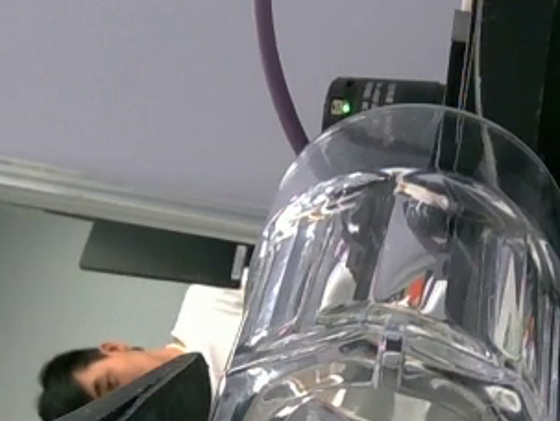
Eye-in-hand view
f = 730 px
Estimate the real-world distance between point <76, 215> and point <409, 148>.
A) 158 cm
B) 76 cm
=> B
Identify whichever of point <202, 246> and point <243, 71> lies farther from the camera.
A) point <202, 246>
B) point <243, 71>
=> A
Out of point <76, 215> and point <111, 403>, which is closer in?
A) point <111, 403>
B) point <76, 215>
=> A
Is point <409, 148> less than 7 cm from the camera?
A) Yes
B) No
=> B
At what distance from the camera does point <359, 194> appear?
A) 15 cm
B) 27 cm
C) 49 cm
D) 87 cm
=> A
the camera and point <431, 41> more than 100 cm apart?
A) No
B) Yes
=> A
